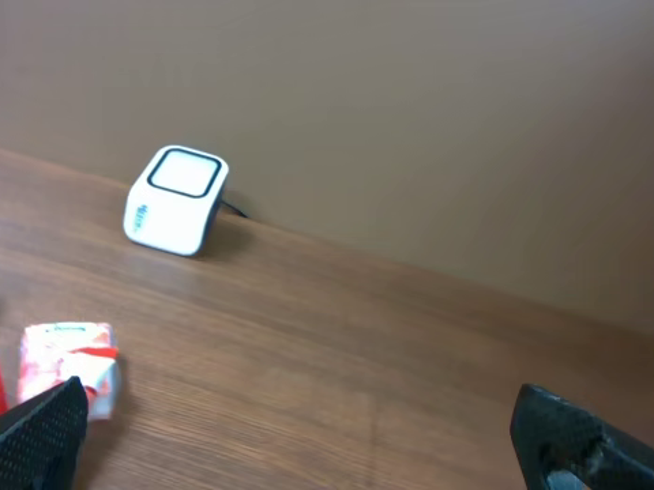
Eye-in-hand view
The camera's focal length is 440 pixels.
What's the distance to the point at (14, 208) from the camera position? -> 18.8in
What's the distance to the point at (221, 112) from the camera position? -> 22.6in
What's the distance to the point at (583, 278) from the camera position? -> 25.3in
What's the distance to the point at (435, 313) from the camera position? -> 21.4in
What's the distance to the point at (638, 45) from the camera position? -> 20.3in
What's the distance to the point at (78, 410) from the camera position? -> 3.5in
